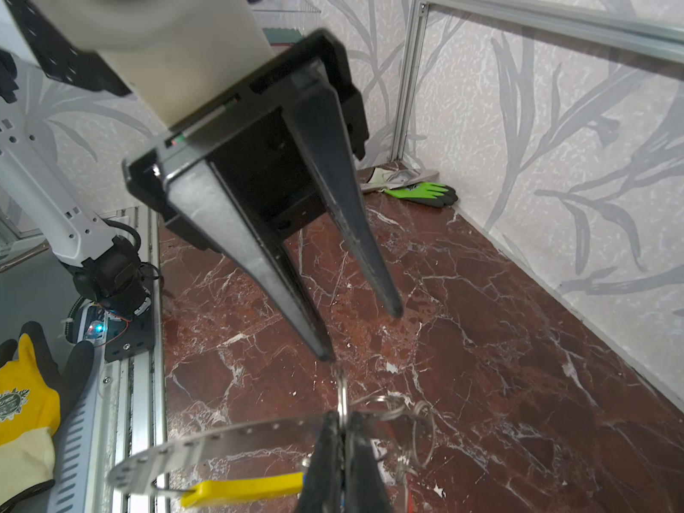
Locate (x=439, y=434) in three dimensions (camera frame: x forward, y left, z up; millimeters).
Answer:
(408, -137, -236)

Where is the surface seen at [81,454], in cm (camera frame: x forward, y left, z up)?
(37.6, 34.6, -24.6)

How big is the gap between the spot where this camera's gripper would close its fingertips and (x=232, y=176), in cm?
9.4

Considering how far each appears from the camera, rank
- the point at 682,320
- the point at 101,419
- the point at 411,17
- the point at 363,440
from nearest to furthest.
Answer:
the point at 363,440 < the point at 101,419 < the point at 682,320 < the point at 411,17

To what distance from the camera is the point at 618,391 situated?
45.7cm

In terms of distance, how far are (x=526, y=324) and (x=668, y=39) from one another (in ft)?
1.354

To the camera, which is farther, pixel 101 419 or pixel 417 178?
pixel 417 178

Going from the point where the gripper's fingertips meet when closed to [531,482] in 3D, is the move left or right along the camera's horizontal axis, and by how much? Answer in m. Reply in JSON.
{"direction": "right", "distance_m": 0.249}

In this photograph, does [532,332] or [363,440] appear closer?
[363,440]

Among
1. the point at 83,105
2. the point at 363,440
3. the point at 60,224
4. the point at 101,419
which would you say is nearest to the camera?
the point at 363,440

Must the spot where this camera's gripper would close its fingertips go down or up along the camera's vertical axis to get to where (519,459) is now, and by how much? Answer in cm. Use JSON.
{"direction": "down", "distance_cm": 20.6}

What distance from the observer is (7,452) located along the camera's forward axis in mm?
353

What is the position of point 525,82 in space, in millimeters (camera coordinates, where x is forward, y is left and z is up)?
(560, -352, 314)

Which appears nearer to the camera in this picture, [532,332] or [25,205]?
[25,205]

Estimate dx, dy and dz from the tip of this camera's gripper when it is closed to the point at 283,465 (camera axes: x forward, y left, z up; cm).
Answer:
(28.5, 7.6, -20.7)

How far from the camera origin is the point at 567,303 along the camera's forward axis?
0.589 metres

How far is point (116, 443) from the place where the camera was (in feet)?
1.269

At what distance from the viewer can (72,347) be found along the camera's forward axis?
1.561 ft

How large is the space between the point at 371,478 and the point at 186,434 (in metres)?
0.443

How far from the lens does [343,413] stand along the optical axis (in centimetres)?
8.8

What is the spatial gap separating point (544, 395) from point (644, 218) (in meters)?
0.303

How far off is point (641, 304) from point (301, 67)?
2.140ft

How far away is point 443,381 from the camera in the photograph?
0.459 meters

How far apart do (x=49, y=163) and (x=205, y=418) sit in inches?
14.47

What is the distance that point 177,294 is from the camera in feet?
1.825

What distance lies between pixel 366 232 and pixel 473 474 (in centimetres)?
42.7

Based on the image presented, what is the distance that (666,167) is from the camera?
421 mm
